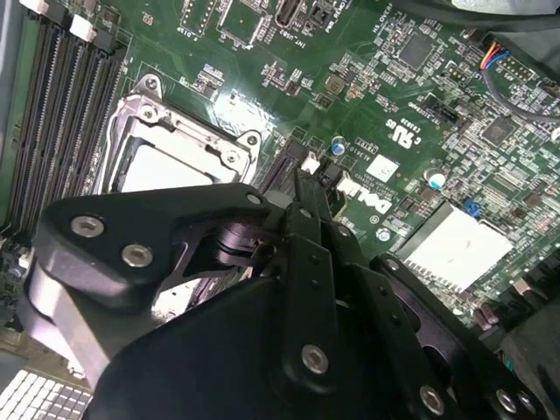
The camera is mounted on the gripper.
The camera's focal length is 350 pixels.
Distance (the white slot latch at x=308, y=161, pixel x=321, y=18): 6.3 cm
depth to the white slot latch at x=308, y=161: 16.4 cm
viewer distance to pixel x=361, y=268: 10.7 cm
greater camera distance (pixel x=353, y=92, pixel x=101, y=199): Pixel x=353, y=92
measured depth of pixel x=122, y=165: 18.8 cm
